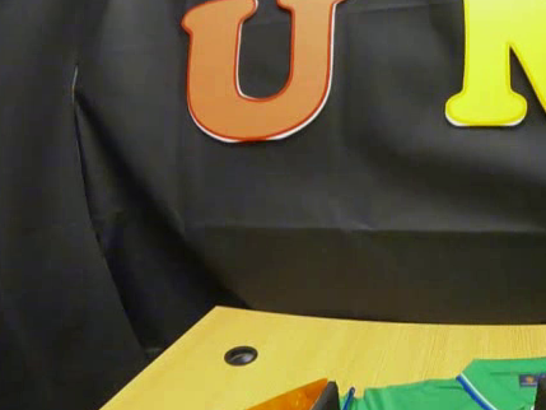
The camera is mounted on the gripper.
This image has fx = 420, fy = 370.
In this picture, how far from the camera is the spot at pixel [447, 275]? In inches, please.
Maybe 21 inches.
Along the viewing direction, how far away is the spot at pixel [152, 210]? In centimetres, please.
Roughly 74 centimetres from the viewpoint.
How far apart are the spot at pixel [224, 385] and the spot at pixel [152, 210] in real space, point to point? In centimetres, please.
Just about 38 centimetres.
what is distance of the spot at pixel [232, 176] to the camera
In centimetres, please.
Maybe 66 centimetres.
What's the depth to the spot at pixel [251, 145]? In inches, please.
It's roughly 25 inches from the lens.
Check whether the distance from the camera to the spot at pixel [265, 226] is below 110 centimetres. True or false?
True.
